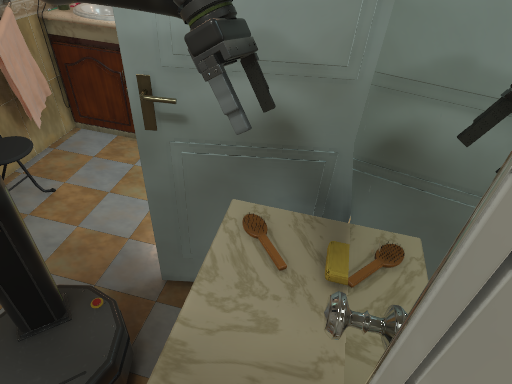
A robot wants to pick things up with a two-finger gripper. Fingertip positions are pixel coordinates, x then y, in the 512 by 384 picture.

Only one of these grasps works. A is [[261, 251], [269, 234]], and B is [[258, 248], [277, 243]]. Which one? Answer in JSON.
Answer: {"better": "B", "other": "slips"}

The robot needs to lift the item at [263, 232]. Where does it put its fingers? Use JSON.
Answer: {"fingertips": [[256, 244], [273, 239]]}

